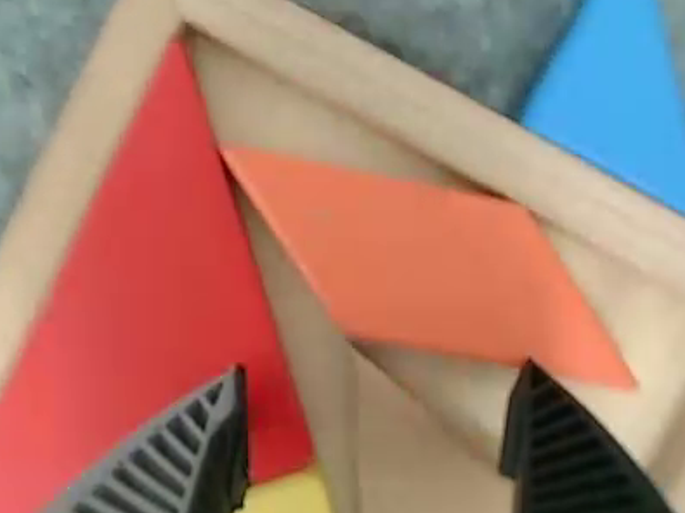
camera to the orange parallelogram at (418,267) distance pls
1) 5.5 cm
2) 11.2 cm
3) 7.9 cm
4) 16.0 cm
2) 11.2 cm
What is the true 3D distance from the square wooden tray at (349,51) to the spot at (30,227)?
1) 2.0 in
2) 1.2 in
1) 2.0 in
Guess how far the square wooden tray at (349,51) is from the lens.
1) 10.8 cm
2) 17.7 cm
1) 10.8 cm
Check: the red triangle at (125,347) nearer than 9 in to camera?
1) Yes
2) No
1) Yes
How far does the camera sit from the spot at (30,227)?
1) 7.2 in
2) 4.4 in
2) 4.4 in
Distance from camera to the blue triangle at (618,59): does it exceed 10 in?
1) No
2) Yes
1) No
